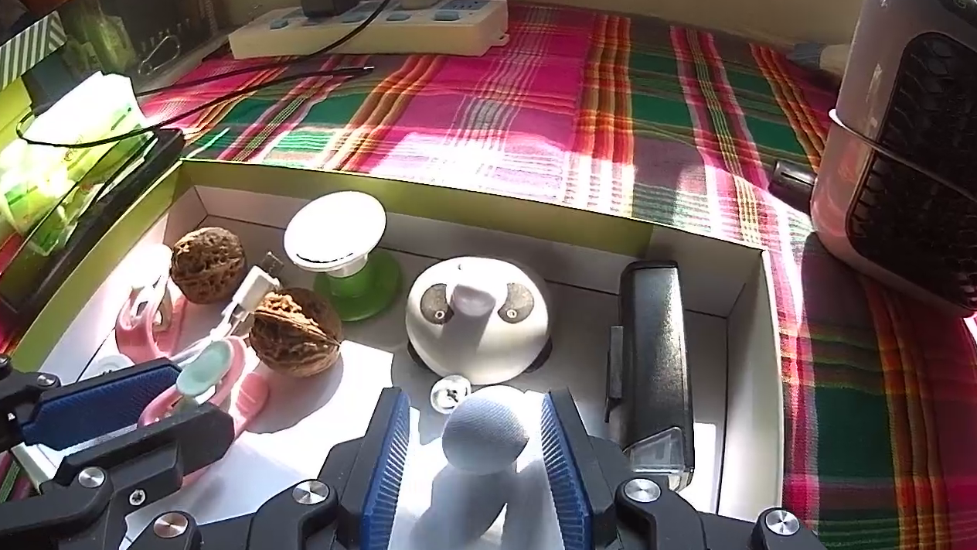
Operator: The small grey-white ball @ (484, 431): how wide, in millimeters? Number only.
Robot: 21
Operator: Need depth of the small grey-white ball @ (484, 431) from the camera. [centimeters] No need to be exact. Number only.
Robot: 11
